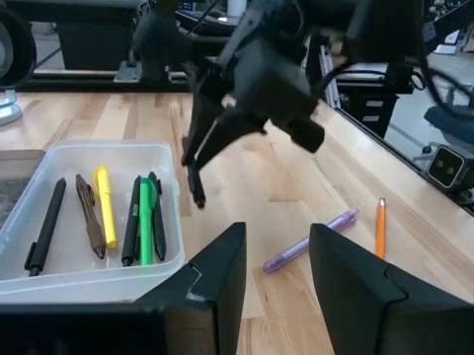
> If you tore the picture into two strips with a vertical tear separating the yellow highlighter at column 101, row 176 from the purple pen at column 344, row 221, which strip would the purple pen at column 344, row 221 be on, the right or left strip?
right
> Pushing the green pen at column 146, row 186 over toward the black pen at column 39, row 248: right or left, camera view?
left
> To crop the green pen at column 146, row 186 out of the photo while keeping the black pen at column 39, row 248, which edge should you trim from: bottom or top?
top
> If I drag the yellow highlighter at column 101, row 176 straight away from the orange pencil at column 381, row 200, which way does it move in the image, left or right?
left
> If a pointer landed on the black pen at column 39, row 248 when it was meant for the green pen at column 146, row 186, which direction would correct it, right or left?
right
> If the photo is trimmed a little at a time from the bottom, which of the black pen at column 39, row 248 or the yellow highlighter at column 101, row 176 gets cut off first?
the black pen
